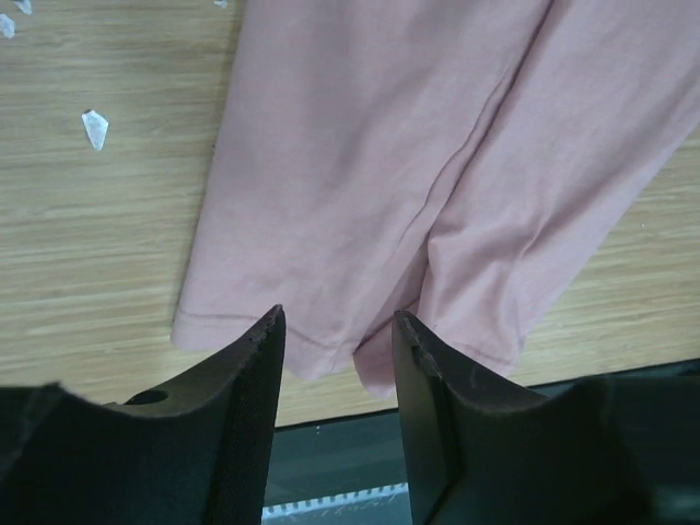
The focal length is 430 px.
Report the depth value at the surface at x=638, y=300.
30.7 cm
Report the depth value at the surface at x=50, y=294.
21.3 cm
Report the depth value at the surface at x=574, y=406.
3.7 cm
Report the depth value at the surface at x=481, y=98.
19.7 cm
